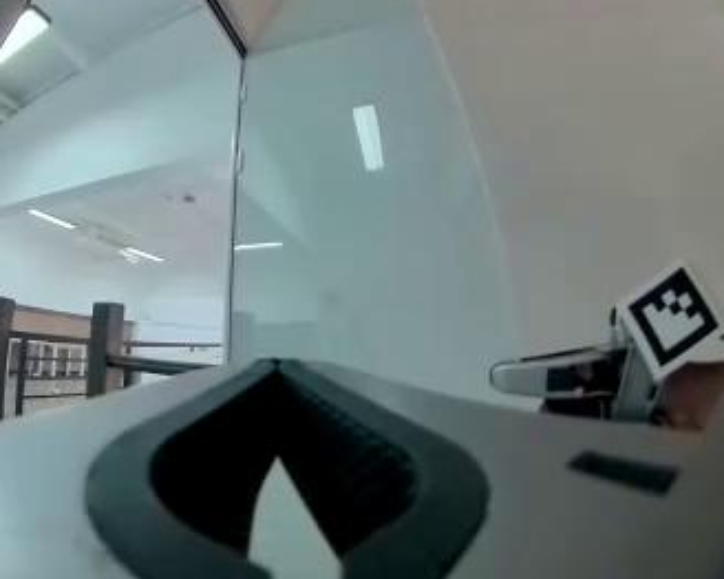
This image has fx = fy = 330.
**distance from camera to point (56, 29)?
1) 147 centimeters
2) 78 centimeters**
1) 147 centimeters

**Depth check: which is nearer the camera, point (537, 135) or point (157, 144)?
1) point (157, 144)
2) point (537, 135)**
2) point (537, 135)

**Estimate, in the real 3D scene, the distance from point (56, 29) to point (210, 9).
1) 502 centimeters
2) 237 centimeters**
2) 237 centimeters

**What's the depth to point (566, 69)?
1) 455 centimeters
2) 201 centimeters
3) 133 centimeters
4) 302 centimeters**
3) 133 centimeters

